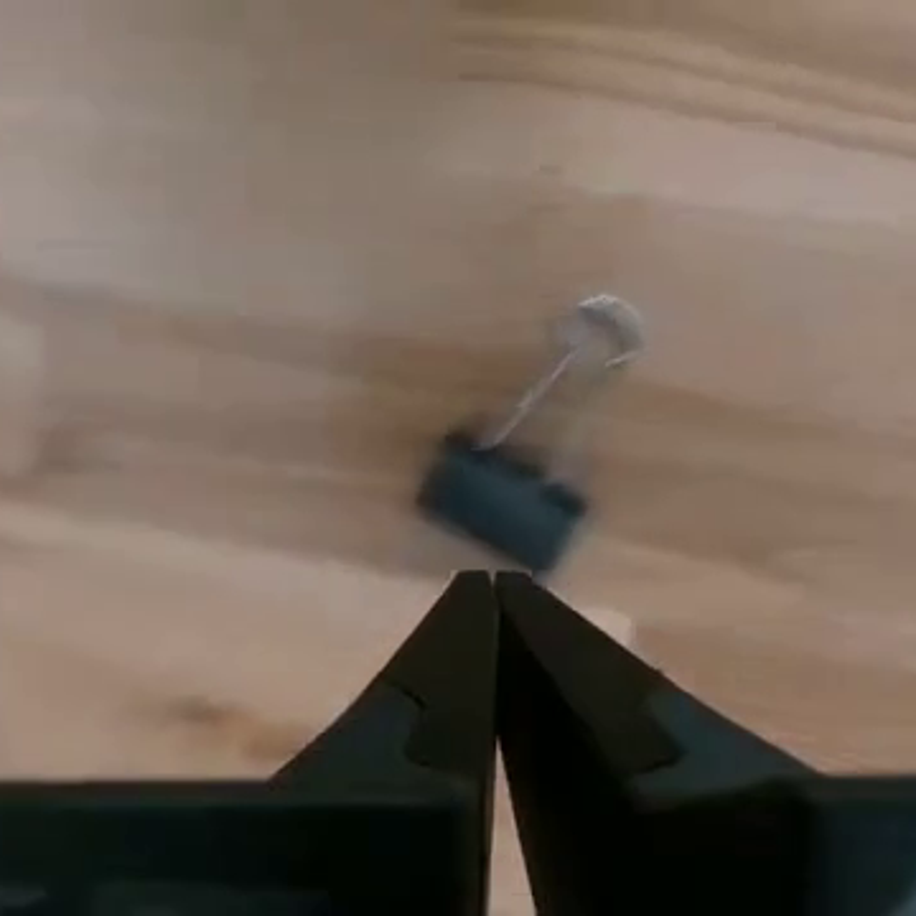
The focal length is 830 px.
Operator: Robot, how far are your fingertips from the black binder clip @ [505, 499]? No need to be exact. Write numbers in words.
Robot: seven centimetres
